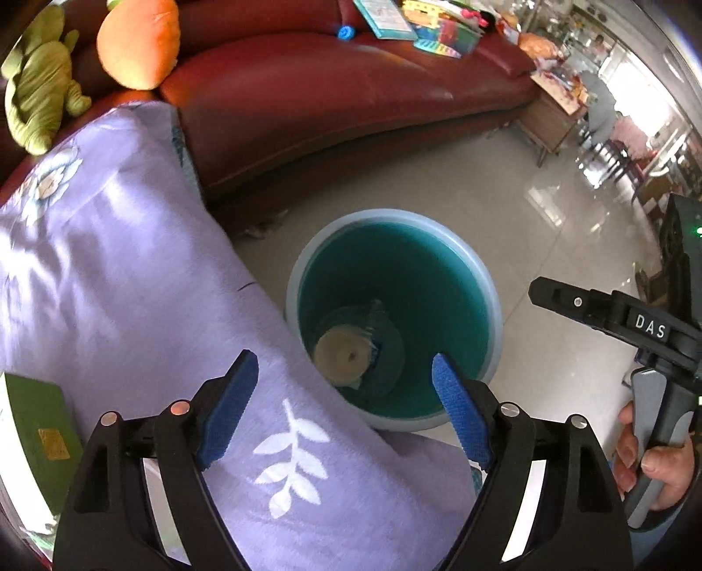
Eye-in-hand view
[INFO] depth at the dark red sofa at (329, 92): 0.436 metres.
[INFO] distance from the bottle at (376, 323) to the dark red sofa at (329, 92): 0.464 metres.
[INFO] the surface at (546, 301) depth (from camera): 0.130 metres.
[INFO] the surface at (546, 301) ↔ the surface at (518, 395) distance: 0.765 metres.
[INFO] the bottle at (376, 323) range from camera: 0.489 metres.
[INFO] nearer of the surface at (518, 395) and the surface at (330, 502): The surface at (330, 502).
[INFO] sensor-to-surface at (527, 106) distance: 1.026 metres.
